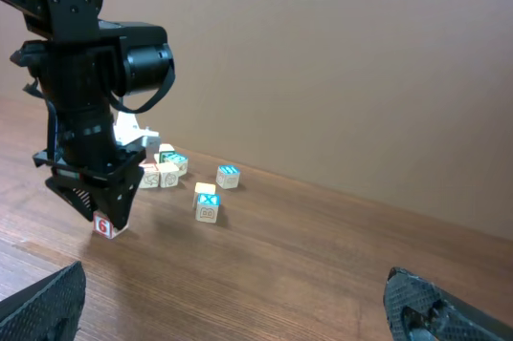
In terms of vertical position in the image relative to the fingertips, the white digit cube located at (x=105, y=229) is further up.
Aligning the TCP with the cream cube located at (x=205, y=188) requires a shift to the left.
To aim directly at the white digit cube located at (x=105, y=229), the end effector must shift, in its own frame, down.
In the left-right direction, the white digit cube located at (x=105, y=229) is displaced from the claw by 16 cm to the left.
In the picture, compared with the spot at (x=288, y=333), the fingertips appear higher.
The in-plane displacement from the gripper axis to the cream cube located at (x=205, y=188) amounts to 5 cm to the left and 15 cm down.
